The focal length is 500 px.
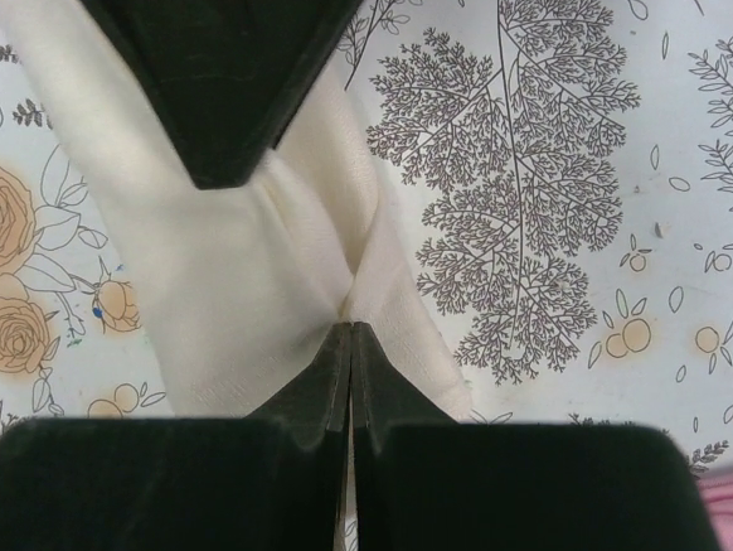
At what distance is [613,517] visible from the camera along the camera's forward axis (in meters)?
0.03

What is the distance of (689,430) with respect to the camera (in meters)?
0.17

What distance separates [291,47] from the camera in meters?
0.08

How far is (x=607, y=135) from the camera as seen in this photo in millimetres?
165

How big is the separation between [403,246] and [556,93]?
2.83 inches

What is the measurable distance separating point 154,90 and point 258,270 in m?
0.07

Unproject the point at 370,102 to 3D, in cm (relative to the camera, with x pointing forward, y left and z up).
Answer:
(16.5, -0.1, 5.8)

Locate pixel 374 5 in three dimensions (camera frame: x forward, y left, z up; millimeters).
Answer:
(163, -3, 90)

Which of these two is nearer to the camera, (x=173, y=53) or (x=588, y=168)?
(x=173, y=53)

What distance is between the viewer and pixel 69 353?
0.554ft

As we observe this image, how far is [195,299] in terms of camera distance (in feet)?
0.53

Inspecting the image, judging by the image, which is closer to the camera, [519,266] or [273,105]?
[273,105]

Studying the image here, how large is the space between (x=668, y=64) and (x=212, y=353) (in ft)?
0.59

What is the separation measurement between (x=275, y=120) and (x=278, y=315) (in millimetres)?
78

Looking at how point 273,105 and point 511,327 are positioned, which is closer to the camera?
point 273,105

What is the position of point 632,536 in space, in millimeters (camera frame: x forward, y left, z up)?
(30, -16, -16)

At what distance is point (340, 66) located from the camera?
0.16 m

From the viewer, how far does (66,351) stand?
0.553ft

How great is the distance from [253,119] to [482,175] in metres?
0.10

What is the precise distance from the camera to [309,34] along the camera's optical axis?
0.08 m
